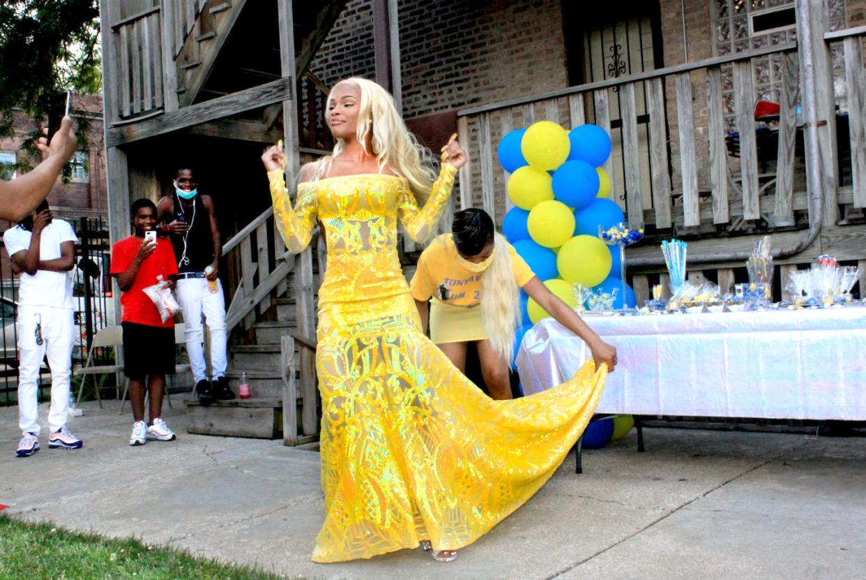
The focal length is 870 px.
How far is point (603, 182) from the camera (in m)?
6.395
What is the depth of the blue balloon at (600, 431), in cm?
587.1
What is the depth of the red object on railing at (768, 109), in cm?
692.6
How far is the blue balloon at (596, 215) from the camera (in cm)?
613.7
